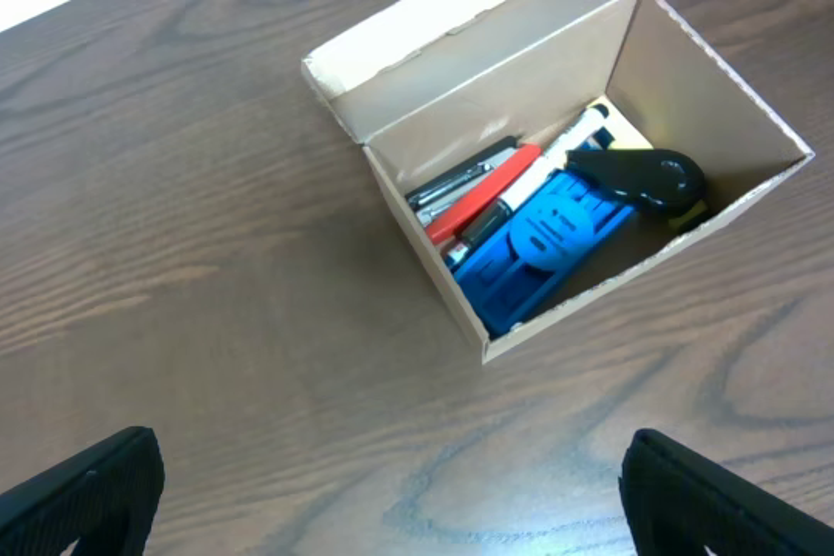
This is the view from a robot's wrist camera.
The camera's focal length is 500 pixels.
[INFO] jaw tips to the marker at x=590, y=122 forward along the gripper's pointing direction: 29.5 centimeters
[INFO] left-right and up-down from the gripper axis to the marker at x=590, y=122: Right by 14.4 centimeters, up by 1.6 centimeters
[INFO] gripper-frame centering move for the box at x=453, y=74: Right by 3.9 centimeters, up by 5.0 centimeters
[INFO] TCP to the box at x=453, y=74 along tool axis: 25.1 centimeters
